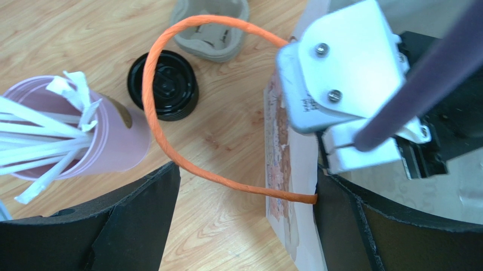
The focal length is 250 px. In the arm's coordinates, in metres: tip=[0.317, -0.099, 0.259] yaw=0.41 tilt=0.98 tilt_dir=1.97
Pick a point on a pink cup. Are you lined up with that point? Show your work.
Pink cup: pixel (113, 141)
Where the gripper would land if lowered vertically: (241, 165)
Gap right in the picture ≈ -0.147 m
Gap up in the picture ≈ 0.028 m
Picture right, in the arm's axes = (cos(yaw), sin(yaw)) = (cos(0.41), sin(0.41)) = (0.917, 0.399)
Picture up, in the arm's axes = (-sin(yaw), cos(yaw)) = (-0.399, 0.917)
Move = gap right * picture right + gap up * picture up = -0.147 * (0.917, 0.399) + 0.028 * (-0.399, 0.917) = (-0.146, -0.033) m
New position = tip + move = (0.317, -0.099) + (-0.146, -0.033) = (0.171, -0.132) m
Distance to move = sqrt((-0.146)^2 + (-0.033)^2) = 0.150 m
Lined up (within 0.02 m)? 0.150 >= 0.02, so no
